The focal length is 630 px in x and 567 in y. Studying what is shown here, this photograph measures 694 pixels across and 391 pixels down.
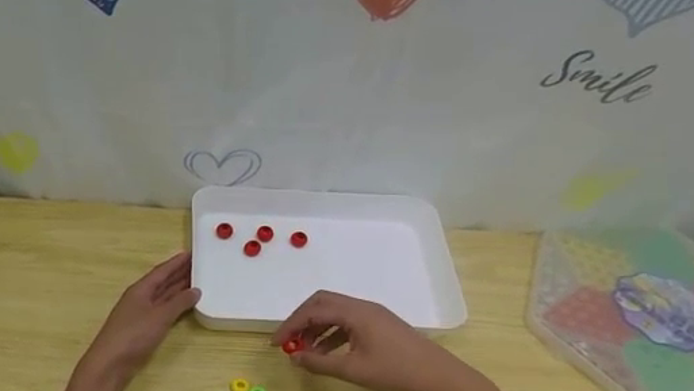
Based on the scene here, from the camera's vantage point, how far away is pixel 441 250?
70.6cm

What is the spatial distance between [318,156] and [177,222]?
17.5 centimetres

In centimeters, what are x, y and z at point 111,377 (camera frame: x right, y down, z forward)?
(-18.2, 15.8, 46.0)

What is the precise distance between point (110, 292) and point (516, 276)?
0.455 m

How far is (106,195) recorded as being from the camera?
67.2 cm

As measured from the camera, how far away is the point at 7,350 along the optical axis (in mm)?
517

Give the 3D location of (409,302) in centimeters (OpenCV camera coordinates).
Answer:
(6.7, 12.9, 71.2)

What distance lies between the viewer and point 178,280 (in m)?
0.591

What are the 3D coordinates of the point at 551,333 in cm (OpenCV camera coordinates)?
(20.4, 16.0, 70.4)

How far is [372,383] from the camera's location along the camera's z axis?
1.576 feet

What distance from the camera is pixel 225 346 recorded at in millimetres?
586

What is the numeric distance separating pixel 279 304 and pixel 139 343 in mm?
224

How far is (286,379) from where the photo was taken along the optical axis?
0.580 meters

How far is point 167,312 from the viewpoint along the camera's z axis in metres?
0.531

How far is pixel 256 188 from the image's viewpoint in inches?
27.68
